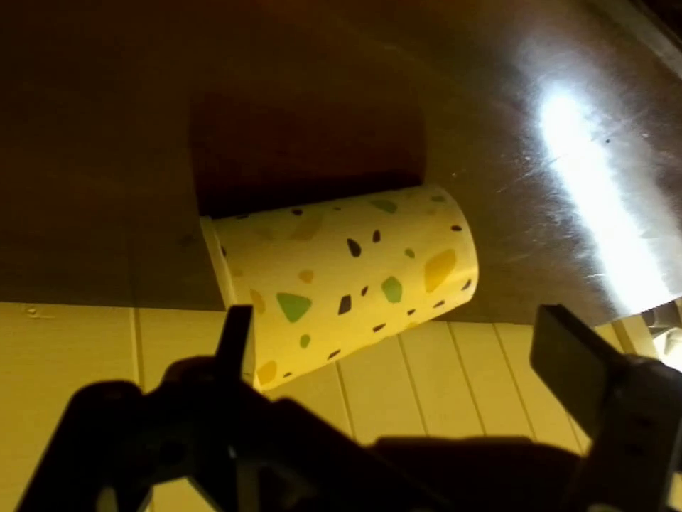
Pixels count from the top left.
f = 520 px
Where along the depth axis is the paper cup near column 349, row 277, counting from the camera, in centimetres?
Maybe 20.9 cm.
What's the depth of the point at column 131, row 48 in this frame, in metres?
0.140 m from the camera.
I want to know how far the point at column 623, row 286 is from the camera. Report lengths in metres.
Maybe 0.551 m.
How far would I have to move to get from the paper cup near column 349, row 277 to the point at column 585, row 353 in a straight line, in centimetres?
About 9.9 cm.
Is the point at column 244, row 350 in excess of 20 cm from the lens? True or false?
false
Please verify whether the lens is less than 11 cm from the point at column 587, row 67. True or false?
false
